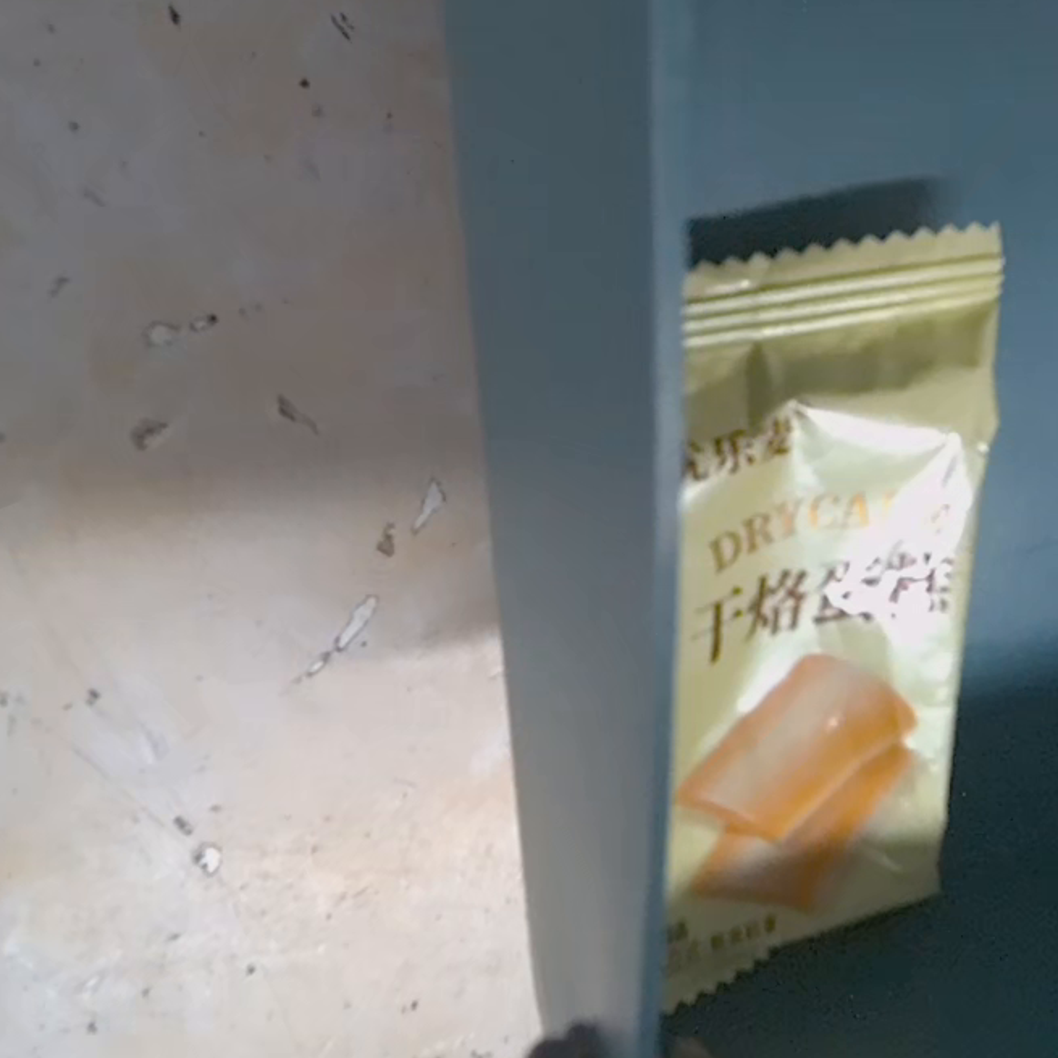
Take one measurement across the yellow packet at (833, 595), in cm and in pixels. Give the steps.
Real size ≈ 7.0 cm
Edges: (824, 929), (844, 244)
Apparent size = sqrt((844 - 824)^2 + (929 - 244)^2) = 685 px
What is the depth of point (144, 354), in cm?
16.5
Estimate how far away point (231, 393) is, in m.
0.169
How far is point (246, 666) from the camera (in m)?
0.176
